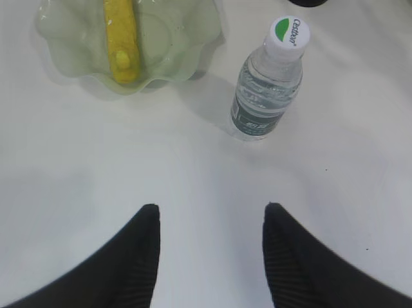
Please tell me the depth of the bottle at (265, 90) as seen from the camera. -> approx. 0.284 m
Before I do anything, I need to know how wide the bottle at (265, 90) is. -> approx. 0.056 m
